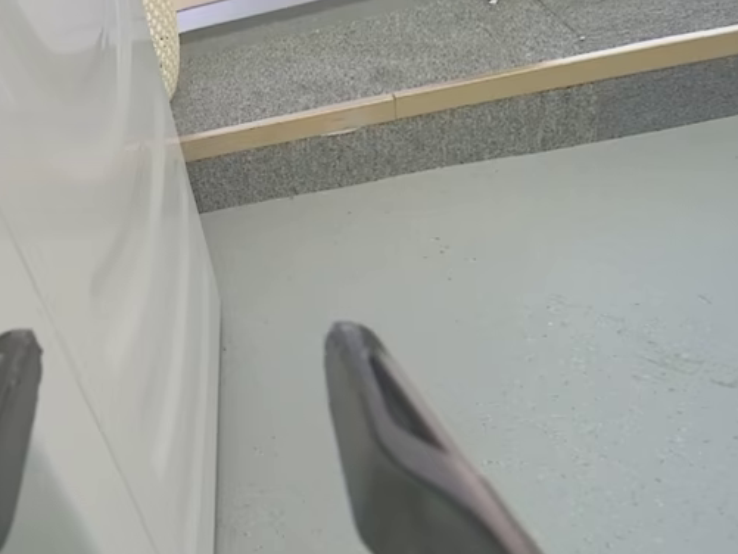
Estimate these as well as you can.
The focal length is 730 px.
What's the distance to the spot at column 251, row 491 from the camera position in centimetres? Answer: 64.9cm
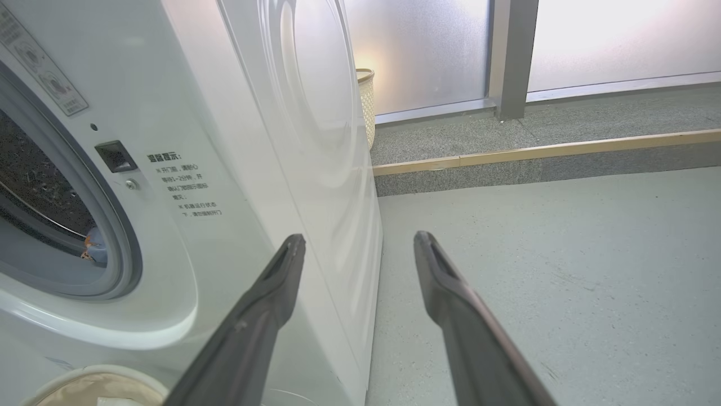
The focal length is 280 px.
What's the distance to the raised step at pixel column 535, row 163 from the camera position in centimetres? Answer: 85.7cm
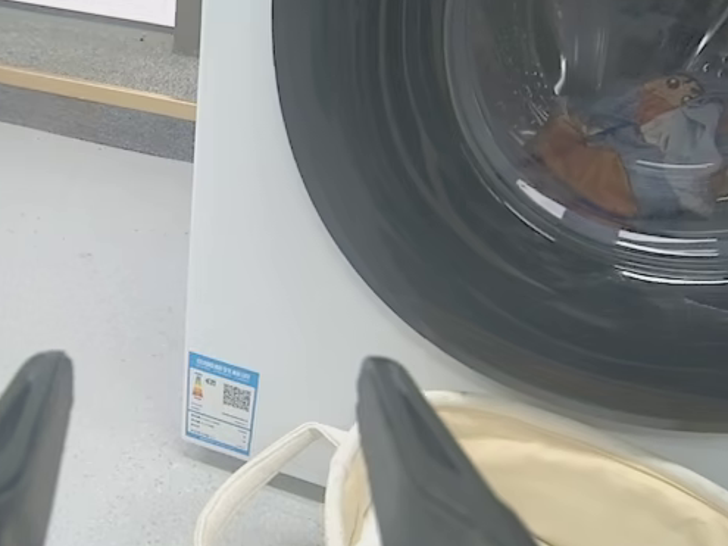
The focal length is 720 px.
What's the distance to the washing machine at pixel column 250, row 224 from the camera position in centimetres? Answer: 55.1cm
